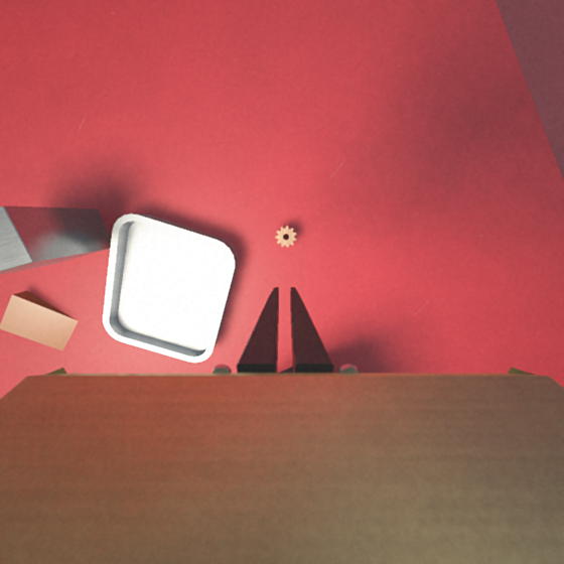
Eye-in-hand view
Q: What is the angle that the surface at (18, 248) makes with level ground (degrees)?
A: about 1 deg
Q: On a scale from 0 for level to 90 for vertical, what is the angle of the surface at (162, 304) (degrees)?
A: about 0 deg
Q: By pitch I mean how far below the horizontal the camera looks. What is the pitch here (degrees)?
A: about 74 deg
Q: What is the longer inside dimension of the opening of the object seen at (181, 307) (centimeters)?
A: about 12.5 cm
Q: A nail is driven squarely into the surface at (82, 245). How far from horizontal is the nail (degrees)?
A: about 0 deg
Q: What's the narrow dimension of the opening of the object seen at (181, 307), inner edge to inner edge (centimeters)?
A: about 10.6 cm
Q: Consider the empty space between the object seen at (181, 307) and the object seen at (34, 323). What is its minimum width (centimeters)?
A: about 4.8 cm
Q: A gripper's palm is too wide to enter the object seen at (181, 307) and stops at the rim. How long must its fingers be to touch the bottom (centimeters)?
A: about 1.4 cm
